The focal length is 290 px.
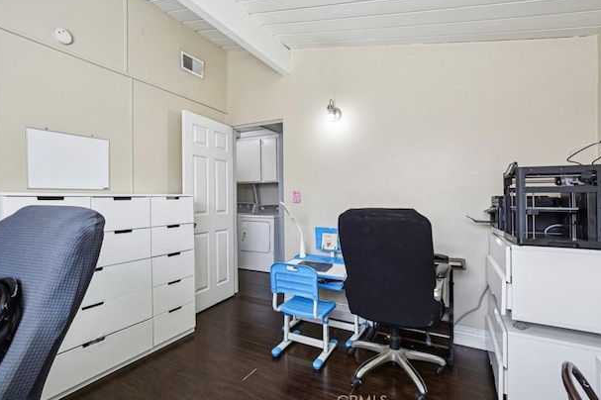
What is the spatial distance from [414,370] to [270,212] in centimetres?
370

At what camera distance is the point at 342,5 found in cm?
210

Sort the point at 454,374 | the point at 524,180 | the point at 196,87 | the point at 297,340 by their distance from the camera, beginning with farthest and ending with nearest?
1. the point at 196,87
2. the point at 297,340
3. the point at 454,374
4. the point at 524,180

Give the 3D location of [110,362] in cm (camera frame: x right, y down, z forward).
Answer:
(-132, 113, 204)

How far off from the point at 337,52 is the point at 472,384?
293 centimetres

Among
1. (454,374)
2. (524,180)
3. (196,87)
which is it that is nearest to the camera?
(524,180)

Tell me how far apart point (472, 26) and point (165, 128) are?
279 cm

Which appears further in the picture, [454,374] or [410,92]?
[410,92]

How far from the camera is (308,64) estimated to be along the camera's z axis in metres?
2.99

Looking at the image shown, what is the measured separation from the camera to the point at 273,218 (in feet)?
15.0

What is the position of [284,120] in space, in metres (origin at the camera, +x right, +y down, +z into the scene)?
(-0.17, -0.87, 3.16)

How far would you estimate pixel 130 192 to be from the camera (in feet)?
8.40

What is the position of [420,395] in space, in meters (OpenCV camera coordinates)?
(0.72, 1.17, 1.73)

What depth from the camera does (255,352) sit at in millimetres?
2306

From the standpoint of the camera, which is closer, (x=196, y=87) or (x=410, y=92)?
(x=410, y=92)

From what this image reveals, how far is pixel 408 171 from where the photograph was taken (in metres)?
2.57

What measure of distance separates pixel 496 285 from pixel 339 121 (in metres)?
1.89

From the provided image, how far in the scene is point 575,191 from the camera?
1.28 metres

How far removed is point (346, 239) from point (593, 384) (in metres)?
1.30

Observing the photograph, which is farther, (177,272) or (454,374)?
(177,272)

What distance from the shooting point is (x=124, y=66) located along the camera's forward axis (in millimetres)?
2489

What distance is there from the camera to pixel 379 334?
261 centimetres

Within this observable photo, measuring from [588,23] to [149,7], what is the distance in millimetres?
3487
